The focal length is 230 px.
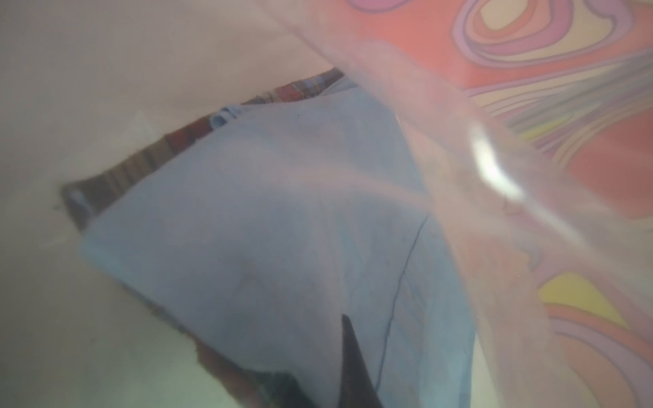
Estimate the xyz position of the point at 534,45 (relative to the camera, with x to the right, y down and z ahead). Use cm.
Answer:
(33.2, -23.4, 36.4)

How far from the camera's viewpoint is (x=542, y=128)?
481 mm

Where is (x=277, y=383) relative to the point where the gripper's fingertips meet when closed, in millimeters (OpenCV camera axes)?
(-21, 20, -1)

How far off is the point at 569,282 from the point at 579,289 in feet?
0.05

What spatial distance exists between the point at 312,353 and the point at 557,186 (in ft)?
1.93

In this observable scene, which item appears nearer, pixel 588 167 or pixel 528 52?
pixel 528 52

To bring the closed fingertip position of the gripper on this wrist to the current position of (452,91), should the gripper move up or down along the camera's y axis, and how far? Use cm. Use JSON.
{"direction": "up", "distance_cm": 24.5}

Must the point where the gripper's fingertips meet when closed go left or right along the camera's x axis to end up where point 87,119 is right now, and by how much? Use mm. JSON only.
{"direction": "left", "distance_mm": 125}

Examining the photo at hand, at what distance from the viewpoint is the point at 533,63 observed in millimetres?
392

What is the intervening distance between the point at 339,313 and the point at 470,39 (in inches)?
16.61

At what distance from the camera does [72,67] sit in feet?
0.40

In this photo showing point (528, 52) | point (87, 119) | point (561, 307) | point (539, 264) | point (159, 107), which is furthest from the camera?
point (539, 264)

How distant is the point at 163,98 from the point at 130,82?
0.02 meters

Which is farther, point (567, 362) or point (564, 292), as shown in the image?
point (564, 292)

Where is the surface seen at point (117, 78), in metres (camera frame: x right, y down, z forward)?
(-0.124, -0.067, 0.133)

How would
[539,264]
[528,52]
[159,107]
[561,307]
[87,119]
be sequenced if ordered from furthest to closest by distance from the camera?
1. [539,264]
2. [561,307]
3. [528,52]
4. [159,107]
5. [87,119]

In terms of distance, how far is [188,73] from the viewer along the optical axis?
16.4 centimetres

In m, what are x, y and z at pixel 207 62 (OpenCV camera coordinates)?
(-0.093, -0.100, 0.176)

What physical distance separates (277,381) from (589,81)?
663mm

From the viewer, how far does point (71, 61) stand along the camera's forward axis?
0.12 meters

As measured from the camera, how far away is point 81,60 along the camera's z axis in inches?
4.88

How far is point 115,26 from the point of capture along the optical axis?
141mm

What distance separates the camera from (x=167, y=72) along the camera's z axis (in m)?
0.15

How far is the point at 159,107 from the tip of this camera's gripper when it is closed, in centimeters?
15.8

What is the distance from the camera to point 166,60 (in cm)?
15.6

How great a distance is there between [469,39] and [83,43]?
452mm
